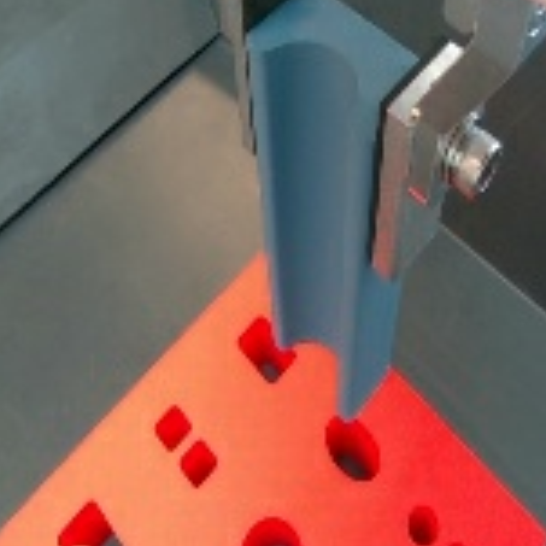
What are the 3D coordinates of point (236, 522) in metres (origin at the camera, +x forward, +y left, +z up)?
(0.320, 0.020, -0.107)

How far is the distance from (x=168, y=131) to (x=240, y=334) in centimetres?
21.2

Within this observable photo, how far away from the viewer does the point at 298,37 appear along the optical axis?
0.129 metres

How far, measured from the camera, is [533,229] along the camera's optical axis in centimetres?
38.8

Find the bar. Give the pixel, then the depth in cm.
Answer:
(316, 215), 15.8 cm

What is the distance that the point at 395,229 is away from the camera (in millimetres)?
123

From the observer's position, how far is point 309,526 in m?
0.317

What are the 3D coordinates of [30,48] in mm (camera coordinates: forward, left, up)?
(495, 206, 143)

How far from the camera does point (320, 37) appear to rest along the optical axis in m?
0.128

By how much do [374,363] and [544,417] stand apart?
10.66 inches

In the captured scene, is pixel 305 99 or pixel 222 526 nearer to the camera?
pixel 305 99

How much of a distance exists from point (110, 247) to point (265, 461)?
0.702 ft

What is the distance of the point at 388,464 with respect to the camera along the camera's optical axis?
329mm

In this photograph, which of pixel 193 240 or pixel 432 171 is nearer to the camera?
pixel 432 171

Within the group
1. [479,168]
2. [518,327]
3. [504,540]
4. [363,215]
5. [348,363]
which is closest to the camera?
[479,168]

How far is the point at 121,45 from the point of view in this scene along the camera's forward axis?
0.531m

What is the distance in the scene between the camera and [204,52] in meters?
0.569
